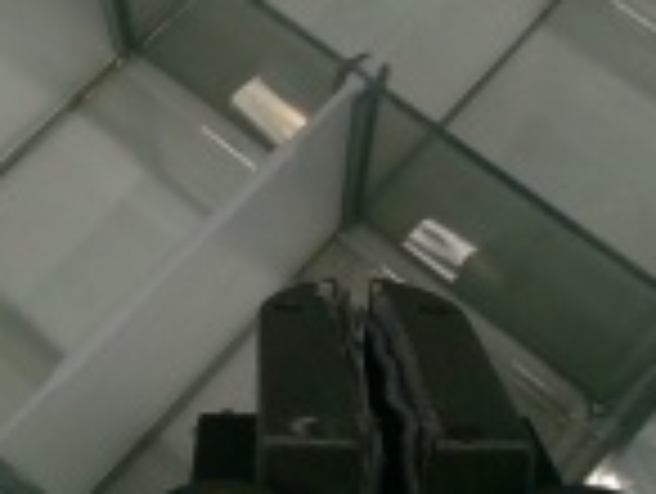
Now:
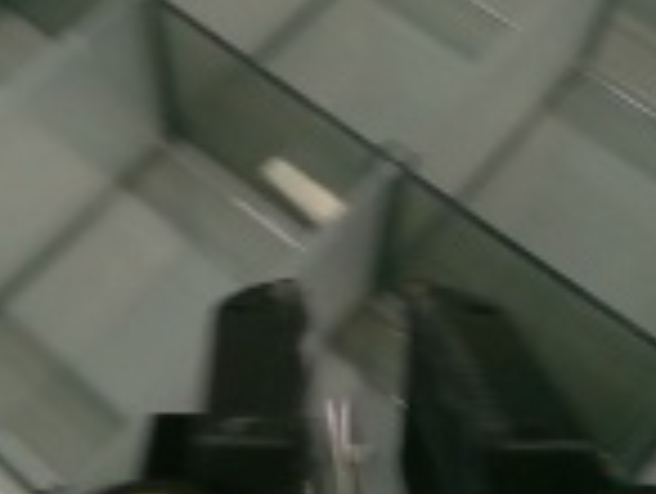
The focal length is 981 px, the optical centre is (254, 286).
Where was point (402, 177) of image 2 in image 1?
[373, 94]
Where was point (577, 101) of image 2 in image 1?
[571, 13]
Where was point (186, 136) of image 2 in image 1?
[142, 52]
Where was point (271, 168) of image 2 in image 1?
[241, 90]
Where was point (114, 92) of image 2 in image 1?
out of view
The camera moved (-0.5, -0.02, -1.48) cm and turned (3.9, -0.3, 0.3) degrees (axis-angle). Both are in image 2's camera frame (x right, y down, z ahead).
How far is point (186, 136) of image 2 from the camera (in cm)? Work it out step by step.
Same point in image 1: (142, 52)
Lens distortion: small
Corrected for the turn = (142, 52) rotated by (-3.9, 0.3, -0.3) degrees = (148, 122)
Parallax in x = 148 - 186 = -38 px
Pixels from centre = 148 - 254 = -106 px
Depth = (focal length * move right - pixels from centre * move ahead) / parallax = (981 * (-0.5) - (-106) * (-1.48)) / (-38) = (-490.5 - 156.88) / (-38) = -647.38 / (-38) = 17.0 cm
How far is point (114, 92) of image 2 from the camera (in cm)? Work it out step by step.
Same point in image 1: out of view, so can't triangulate
Depth: about 15.6 cm
